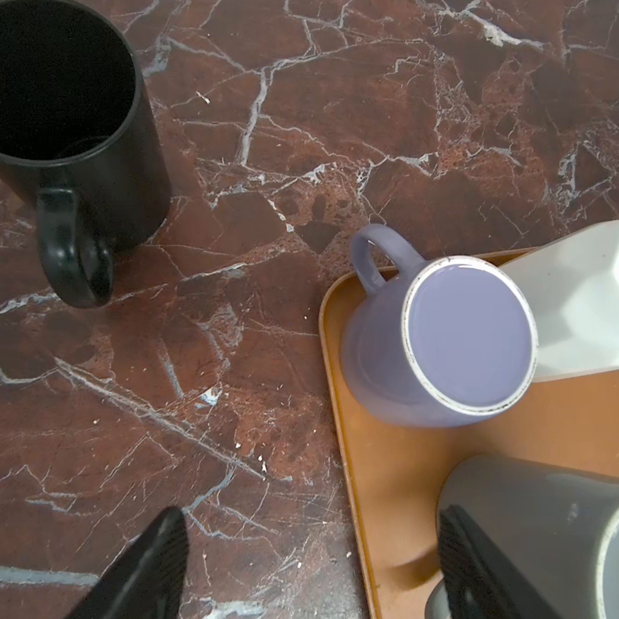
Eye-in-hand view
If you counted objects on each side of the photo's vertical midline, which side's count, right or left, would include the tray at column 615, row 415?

right

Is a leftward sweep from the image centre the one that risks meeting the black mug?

yes

